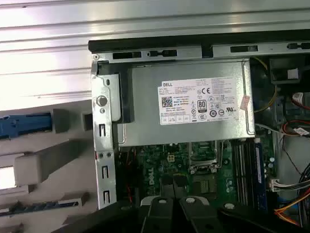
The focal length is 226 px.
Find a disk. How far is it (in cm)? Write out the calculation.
Position in the image: (15, 126)
Opposite edges: (14, 115), (17, 136)
Span in pixels = √((17 - 14)² + (136 - 115)²) = 21 px
Real span ≈ 2.4 cm
Depth = focal length · real span / span in pixels = 226 · 2.4 / 21 = 25.8 cm
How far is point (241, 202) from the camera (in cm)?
35.5
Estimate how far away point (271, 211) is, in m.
0.339
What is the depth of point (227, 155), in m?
0.359
